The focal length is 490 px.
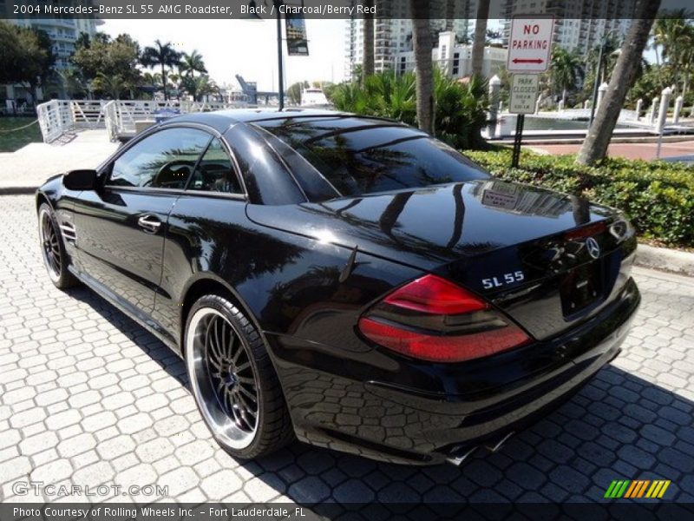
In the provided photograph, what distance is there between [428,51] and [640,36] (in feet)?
11.0

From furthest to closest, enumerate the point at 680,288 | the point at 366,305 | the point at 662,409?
the point at 680,288, the point at 662,409, the point at 366,305

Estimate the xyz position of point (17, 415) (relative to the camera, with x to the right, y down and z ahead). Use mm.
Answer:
(-1798, 846, 2689)

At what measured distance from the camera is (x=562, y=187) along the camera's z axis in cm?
630

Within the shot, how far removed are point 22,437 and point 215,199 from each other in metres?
1.57

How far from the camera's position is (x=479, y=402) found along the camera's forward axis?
1.61 metres

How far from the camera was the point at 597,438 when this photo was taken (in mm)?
2502

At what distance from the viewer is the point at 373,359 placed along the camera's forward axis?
5.48 feet

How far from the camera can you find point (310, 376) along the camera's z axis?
1.86 metres

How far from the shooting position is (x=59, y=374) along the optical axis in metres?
3.10

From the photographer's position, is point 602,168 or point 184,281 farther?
point 602,168

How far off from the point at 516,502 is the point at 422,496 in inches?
15.7

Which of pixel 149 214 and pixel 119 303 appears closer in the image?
pixel 149 214

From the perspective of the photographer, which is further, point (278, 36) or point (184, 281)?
point (278, 36)

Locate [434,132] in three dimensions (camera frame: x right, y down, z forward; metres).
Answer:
(1.82, -2.68, 10.30)

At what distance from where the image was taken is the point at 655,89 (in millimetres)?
57781

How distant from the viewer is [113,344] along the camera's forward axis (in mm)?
3514

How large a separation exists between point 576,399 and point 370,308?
1815mm

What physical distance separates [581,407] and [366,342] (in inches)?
68.4

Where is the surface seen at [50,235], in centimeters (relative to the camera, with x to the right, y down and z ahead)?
(-270, -23, 449)

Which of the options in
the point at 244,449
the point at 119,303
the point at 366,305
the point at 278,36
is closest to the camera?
the point at 366,305

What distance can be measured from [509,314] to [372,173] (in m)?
1.08

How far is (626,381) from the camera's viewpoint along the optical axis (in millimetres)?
3023
